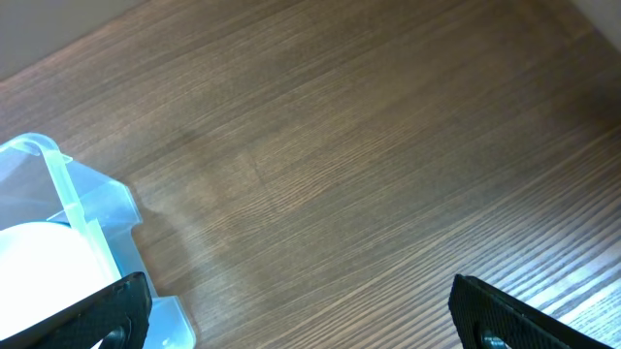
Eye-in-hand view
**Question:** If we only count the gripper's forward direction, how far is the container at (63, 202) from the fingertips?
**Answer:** 6.5 in more.

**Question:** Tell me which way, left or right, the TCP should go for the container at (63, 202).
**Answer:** From what I can see, left.

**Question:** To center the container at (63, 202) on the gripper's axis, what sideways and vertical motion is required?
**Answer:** Move the gripper 8.5 in left and 2.6 in down.

